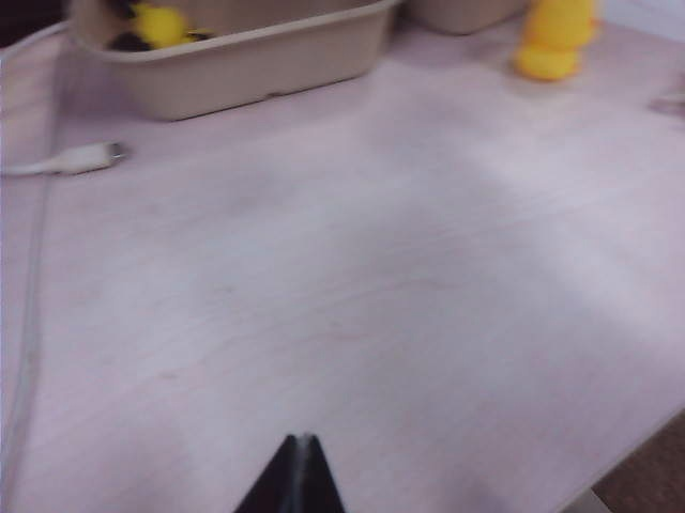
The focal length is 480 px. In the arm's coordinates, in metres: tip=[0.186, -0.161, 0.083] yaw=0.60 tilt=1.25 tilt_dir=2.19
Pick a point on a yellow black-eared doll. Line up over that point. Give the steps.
Yellow black-eared doll: pixel (160, 24)
Spot straight below the gripper: below the image
Offset right in the image ≈ -0.105 m
Offset up in the image ≈ 0.251 m
Image right, in the arm's axes = (cos(yaw), sin(yaw)) = (cos(0.60), sin(0.60)) = (0.825, 0.565)
Image up, in the arm's axes = (-sin(yaw), cos(yaw)) = (-0.565, 0.825)
Move = offset right × image right + offset up × image up = -0.105 × (0.825, 0.565) + 0.251 × (-0.565, 0.825) = (-0.228, 0.148) m
New position = tip + move = (0.186, -0.161) + (-0.228, 0.148) = (-0.042, -0.013) m
Length of the move = √((-0.228)² + 0.148²) = 0.272 m
Lined up before the move (within 0.02 m)? 0.272 ≥ 0.02, so no
